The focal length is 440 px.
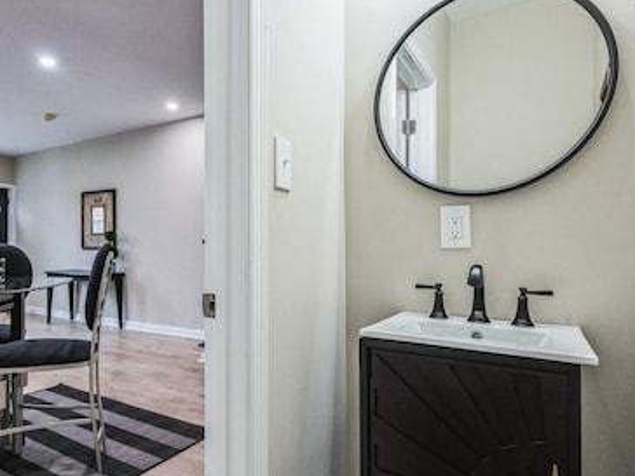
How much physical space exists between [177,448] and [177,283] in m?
2.88

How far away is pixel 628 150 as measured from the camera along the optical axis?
4.14ft

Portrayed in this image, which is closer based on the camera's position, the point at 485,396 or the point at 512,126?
the point at 485,396

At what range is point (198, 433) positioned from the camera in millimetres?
2366

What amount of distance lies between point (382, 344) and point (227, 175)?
0.57m

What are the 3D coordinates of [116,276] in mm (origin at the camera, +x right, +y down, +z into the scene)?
(-2508, 475, 5038)

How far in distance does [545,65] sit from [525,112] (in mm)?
136

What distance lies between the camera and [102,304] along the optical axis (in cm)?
193

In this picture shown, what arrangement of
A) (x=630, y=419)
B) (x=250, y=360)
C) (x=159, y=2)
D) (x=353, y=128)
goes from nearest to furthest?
(x=250, y=360) < (x=630, y=419) < (x=353, y=128) < (x=159, y=2)

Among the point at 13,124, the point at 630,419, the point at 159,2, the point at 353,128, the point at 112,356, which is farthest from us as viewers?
the point at 13,124

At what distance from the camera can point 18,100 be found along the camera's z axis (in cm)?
391

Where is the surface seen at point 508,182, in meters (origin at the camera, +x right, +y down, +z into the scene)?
(0.53, -0.16, 1.36)

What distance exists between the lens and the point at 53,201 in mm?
5798

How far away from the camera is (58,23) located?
2.63 meters

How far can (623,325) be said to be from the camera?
1.26 meters

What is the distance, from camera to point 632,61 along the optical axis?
127 centimetres

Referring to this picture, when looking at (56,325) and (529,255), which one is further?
(56,325)

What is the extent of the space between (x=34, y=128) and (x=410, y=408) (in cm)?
551

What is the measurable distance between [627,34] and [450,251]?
0.70m

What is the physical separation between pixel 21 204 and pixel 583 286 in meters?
7.19

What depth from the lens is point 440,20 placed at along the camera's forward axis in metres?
1.44

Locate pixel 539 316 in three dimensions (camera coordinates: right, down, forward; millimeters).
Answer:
(596, 219, 1320)

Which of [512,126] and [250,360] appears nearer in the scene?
[250,360]
